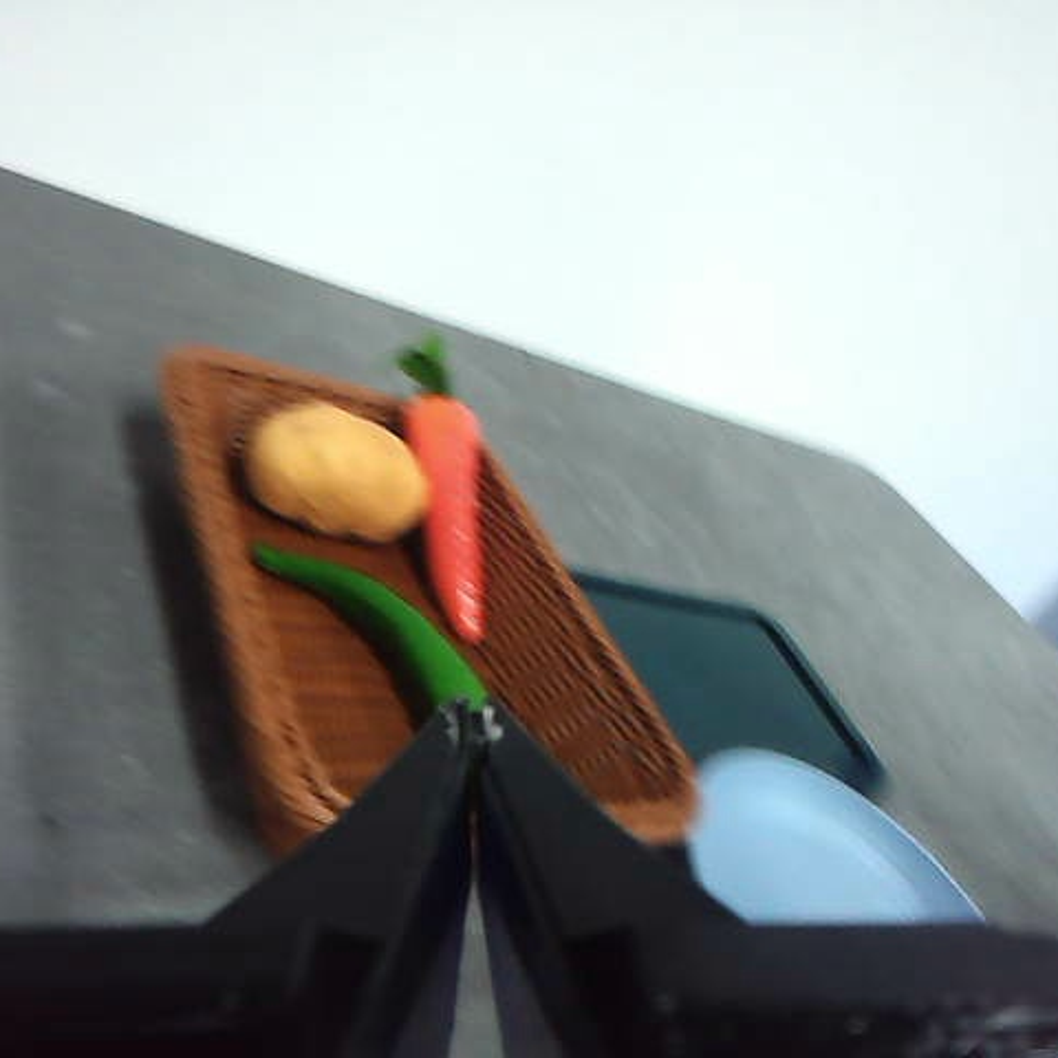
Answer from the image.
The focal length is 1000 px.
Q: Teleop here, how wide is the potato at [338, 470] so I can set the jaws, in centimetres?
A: 6.1 centimetres
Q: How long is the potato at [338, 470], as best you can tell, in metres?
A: 0.095 metres
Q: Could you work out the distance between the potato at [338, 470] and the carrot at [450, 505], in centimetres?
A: 6.7 centimetres
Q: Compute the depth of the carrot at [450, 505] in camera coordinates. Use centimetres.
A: 51.5 centimetres
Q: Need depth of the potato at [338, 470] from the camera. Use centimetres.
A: 47.7 centimetres
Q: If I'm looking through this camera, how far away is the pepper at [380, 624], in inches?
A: 17.6 inches
